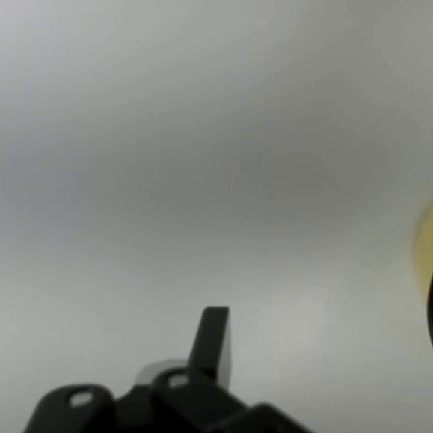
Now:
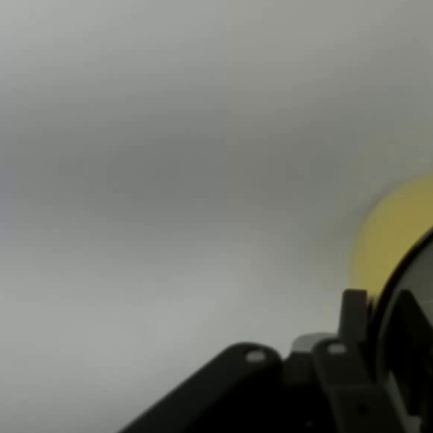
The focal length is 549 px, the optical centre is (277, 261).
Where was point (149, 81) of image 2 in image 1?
[212, 115]
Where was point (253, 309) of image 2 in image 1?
[333, 282]
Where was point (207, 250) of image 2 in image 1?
[285, 240]
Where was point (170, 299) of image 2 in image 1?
[263, 289]
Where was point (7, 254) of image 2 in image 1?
[125, 282]
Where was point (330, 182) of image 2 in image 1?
[374, 160]
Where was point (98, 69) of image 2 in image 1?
[170, 116]
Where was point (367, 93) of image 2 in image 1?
[388, 81]
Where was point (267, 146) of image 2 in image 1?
[316, 144]
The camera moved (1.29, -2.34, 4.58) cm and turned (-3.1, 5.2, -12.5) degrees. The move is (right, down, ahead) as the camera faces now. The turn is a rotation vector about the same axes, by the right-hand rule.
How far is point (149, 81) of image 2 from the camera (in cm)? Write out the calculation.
Same point in image 1: (212, 115)
Lens distortion: small
Corrected for the turn = (212, 115) rotated by (3.1, -5.2, 12.5) degrees = (197, 64)
Shift in x = 197 − 149 = 48 px
Pixels from centre = 197 − 277 = -80 px
Depth = (focal length × move right − pixels from centre × move ahead) / shift = (549 × 1.29 − (-80) × 4.58) / 48 = (708.21 − (-366.4)) / 48 = 1074.61 / 48 = 22.4 cm
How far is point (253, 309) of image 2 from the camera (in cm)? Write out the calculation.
Same point in image 1: (333, 282)
Lens distortion: small
Corrected for the turn = (333, 282) rotated by (3.1, -5.2, 12.5) degrees = (281, 259)
Shift in y = 259 − 309 = -50 px
Pixels from centre = 259 − 261 = -2 px
Depth = (focal length × move down − pixels from centre × move ahead) / shift = (549 × (-2.34) − (-2) × 4.58) / (-50) = (-1284.66 − (-9.16)) / (-50) = -1275.5 / (-50) = 25.5 cm
